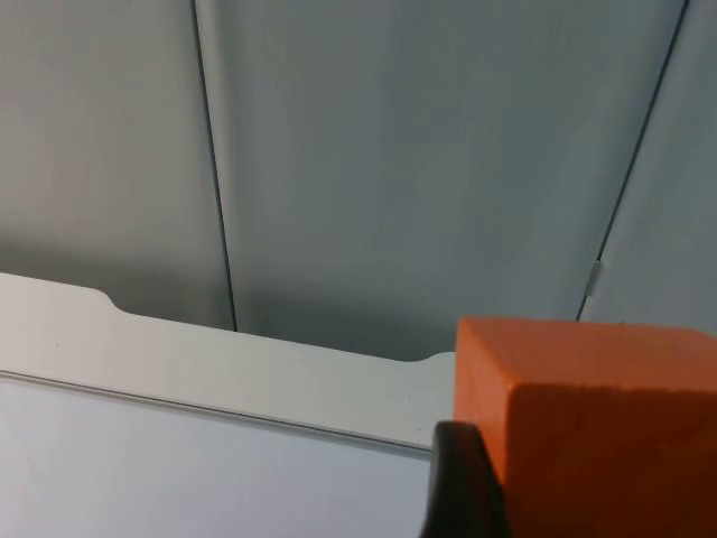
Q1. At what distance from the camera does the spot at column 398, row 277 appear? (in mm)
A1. 750 millimetres

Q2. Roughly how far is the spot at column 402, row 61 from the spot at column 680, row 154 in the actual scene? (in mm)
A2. 250 millimetres

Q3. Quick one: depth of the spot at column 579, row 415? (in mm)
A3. 90 millimetres

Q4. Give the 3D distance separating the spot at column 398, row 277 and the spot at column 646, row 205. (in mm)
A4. 259 millimetres

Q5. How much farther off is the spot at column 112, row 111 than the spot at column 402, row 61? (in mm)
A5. 103 millimetres

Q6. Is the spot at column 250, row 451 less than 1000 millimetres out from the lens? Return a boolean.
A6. True

